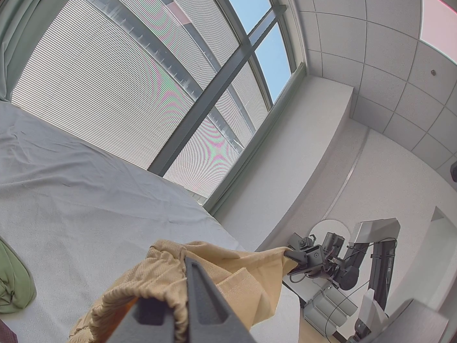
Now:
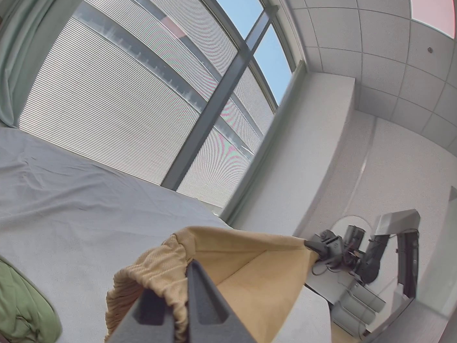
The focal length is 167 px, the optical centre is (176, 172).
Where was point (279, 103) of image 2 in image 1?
[274, 101]
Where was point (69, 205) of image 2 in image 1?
[53, 180]
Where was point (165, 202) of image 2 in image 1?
[150, 186]
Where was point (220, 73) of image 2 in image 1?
[220, 65]
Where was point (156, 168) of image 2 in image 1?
[145, 152]
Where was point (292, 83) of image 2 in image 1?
[290, 84]
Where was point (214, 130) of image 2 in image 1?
[207, 120]
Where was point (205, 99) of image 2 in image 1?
[202, 88]
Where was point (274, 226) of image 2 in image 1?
[255, 220]
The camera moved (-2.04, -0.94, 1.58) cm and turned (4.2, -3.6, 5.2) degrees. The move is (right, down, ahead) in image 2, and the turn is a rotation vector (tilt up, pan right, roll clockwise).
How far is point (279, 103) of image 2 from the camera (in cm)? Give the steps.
Match in image 1: (274, 101)
Lens distortion: too large to triangulate
Depth by eye ≈ 211.1 cm
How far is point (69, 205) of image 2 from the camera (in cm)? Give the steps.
Match in image 1: (53, 180)
Lens distortion: too large to triangulate
Depth by eye ≈ 45.3 cm
